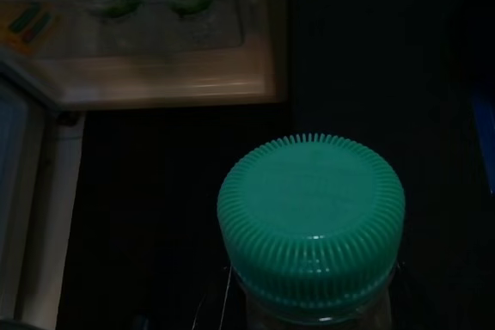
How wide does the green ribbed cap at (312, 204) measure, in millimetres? Best guess: 35 mm.
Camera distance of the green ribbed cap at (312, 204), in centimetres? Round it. It's about 6 cm away.
